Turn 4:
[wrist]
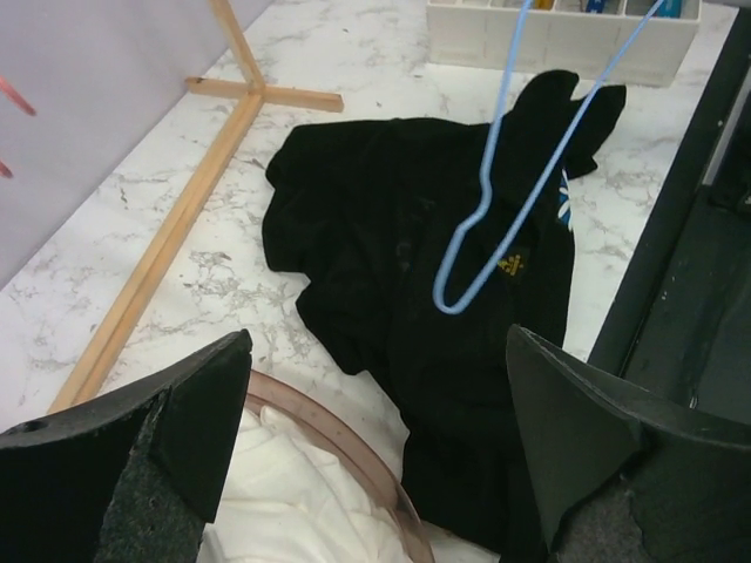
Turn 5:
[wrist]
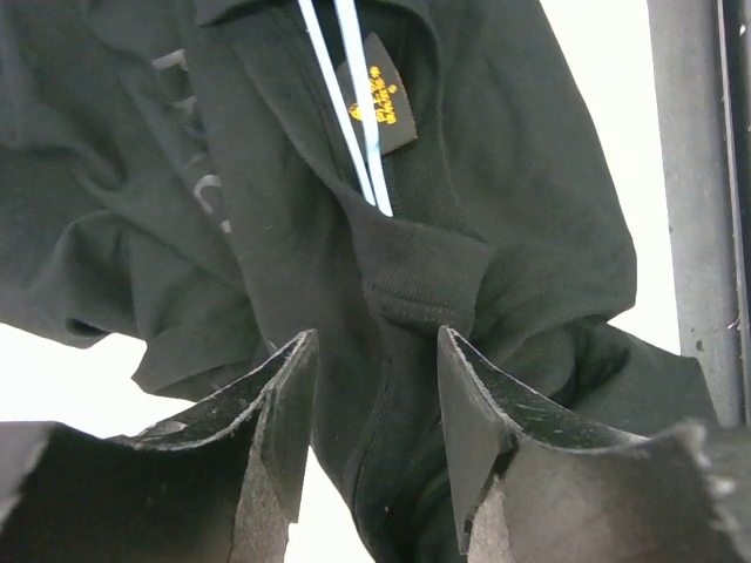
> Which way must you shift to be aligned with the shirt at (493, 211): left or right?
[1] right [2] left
[1] right
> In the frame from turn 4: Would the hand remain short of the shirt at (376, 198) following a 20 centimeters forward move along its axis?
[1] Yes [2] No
[1] Yes
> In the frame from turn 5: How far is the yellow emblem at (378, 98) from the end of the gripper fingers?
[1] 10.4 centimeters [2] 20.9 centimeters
[1] 10.4 centimeters
